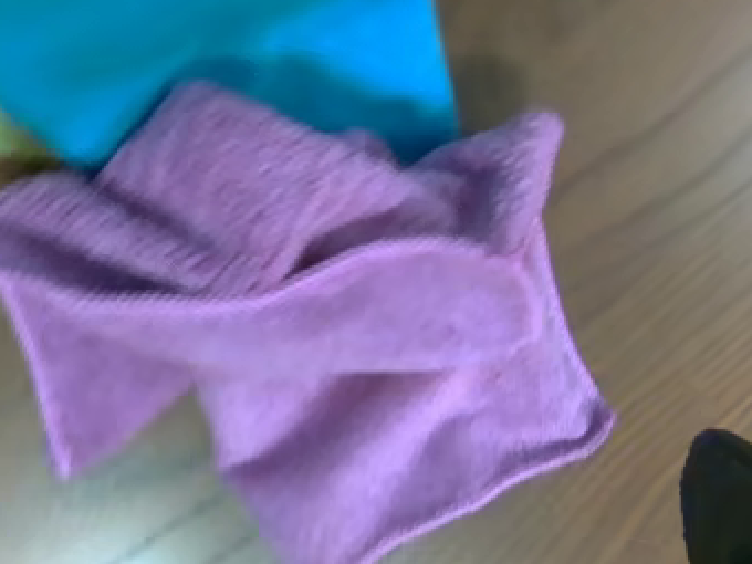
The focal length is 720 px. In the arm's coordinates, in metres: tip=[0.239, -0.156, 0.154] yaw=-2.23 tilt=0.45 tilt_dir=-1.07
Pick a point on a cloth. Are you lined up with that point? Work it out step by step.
Cloth: pixel (282, 275)
Going straight down, the gripper lands at: (253, 348)
Gap right in the image ≈ 0.007 m
Gap up in the image ≈ 0.021 m
Image right, in the arm's axes = (cos(yaw), sin(yaw)) = (cos(-2.23), sin(-2.23)) = (-0.612, -0.790)
Image up, in the arm's axes = (-sin(yaw), cos(yaw)) = (0.790, -0.612)
Move = gap right × image right + gap up × image up = 0.007 × (-0.612, -0.790) + 0.021 × (0.790, -0.612) = (0.012, -0.018) m
Goal = tip + move = (0.239, -0.156) + (0.012, -0.018) = (0.251, -0.174) m
Distance to move = √(0.012² + (-0.018)²) = 0.022 m
Lined up (within 0.02 m)? 0.022 ≥ 0.02, so no
